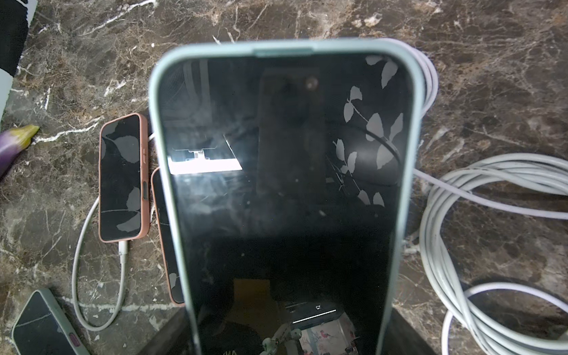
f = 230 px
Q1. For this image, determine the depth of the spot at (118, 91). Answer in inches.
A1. 13.6 in.

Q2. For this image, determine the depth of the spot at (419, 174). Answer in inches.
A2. 7.6 in.

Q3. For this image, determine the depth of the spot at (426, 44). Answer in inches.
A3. 8.5 in.

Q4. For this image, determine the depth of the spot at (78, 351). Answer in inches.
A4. 10.5 in.

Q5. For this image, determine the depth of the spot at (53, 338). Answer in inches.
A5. 11.1 in.

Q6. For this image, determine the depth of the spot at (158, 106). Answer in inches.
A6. 2.7 in.

